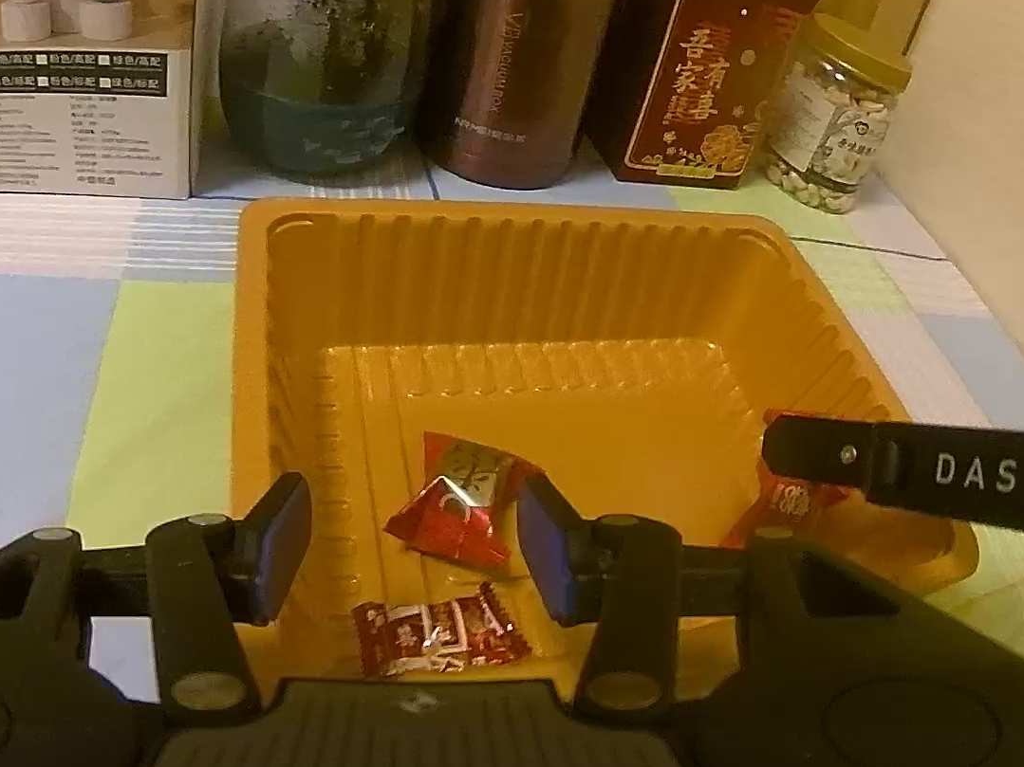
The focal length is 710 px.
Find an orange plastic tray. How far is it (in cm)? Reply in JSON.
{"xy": [623, 347], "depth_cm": 34.9}
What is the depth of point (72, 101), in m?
0.327
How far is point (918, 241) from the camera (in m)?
0.503
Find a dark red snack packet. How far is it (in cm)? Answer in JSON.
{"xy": [448, 522], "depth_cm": 23.4}
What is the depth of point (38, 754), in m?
0.046
